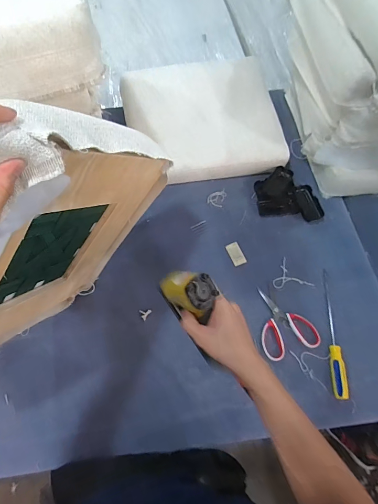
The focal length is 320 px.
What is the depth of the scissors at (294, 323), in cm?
78.3
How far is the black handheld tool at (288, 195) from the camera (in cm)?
90.0
